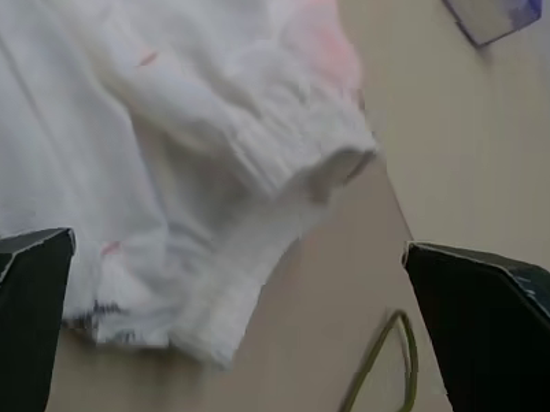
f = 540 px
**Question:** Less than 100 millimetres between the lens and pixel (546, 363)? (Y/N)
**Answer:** Y

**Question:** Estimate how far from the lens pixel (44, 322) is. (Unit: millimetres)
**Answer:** 80 millimetres

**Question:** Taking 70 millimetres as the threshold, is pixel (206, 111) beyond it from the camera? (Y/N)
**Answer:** Y

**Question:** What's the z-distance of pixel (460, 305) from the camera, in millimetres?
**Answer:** 87 millimetres

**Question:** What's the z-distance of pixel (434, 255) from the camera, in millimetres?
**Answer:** 96 millimetres

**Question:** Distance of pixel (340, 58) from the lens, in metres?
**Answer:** 0.247 metres

